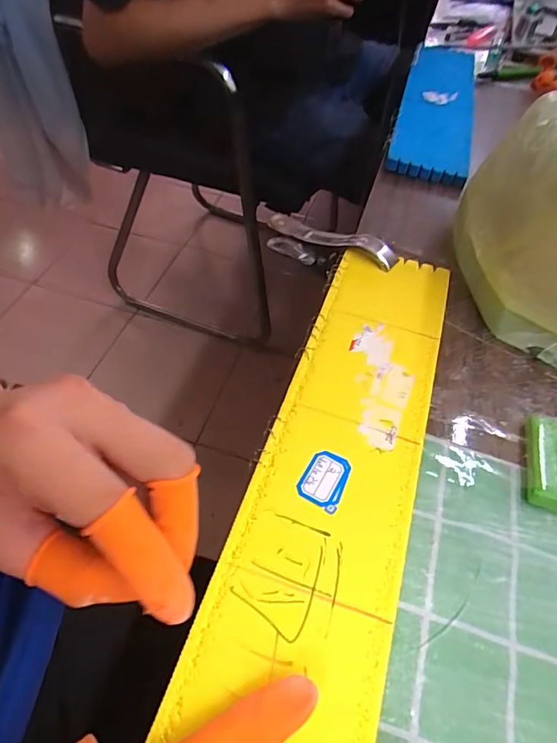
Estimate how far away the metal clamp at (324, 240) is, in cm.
38.9
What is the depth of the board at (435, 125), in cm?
57.2
